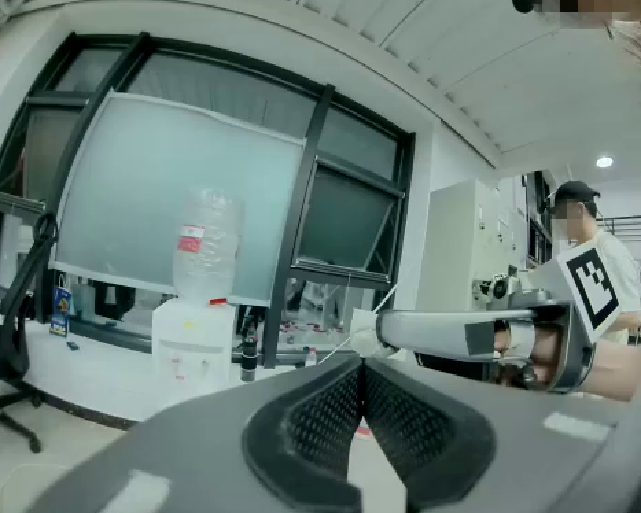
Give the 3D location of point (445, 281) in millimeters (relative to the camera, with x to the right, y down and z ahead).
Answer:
(808, 167, 1188)

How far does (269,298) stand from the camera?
1359mm

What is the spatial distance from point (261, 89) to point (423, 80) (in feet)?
4.597

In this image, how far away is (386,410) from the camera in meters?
0.078

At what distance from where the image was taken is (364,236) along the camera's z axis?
1.747 m

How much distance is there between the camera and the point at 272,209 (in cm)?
141.1

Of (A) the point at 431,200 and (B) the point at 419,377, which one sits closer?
(B) the point at 419,377

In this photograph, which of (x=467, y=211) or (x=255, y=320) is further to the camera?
(x=255, y=320)

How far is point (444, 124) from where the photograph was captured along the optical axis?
160.2cm

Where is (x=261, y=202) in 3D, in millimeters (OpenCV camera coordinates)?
(-403, -364, 1390)

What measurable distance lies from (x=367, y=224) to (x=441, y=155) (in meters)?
0.939

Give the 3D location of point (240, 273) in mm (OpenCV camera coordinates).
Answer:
(-520, 110, 1344)

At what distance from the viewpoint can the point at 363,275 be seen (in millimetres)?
1560

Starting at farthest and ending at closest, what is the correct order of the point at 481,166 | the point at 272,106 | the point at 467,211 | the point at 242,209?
1. the point at 481,166
2. the point at 272,106
3. the point at 467,211
4. the point at 242,209

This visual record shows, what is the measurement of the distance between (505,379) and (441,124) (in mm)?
2257

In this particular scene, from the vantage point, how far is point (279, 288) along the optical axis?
134.1cm

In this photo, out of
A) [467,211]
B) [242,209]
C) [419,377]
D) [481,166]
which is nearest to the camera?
[419,377]

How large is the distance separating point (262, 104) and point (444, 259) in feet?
5.924

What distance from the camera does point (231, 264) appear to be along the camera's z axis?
83.2 centimetres

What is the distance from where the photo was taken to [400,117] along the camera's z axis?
5.369 ft

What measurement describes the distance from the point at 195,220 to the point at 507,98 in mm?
2545

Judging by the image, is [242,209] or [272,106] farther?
[272,106]

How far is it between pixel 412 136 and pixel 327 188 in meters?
1.101
